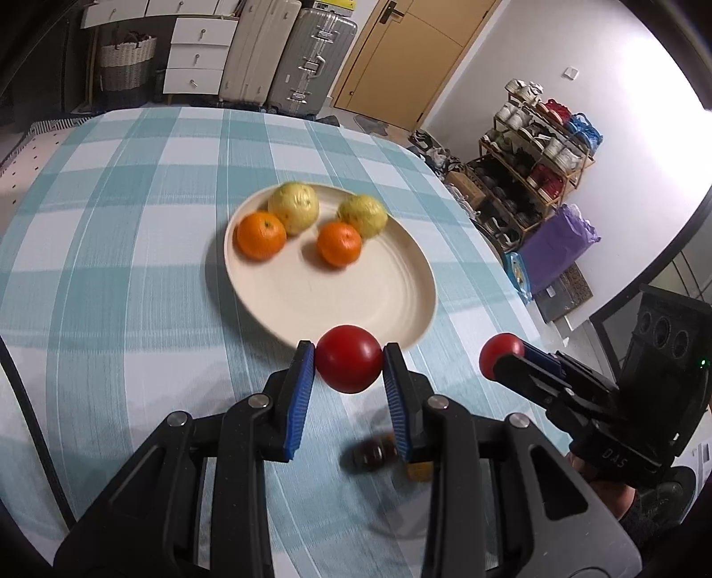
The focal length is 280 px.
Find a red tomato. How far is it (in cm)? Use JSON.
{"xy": [349, 356], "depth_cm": 11.4}
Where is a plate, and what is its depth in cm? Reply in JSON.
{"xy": [295, 294], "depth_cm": 21.8}
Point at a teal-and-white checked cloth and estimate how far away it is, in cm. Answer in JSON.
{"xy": [124, 323], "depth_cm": 14.4}
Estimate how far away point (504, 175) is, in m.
1.523
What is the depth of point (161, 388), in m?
0.134
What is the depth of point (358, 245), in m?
0.245
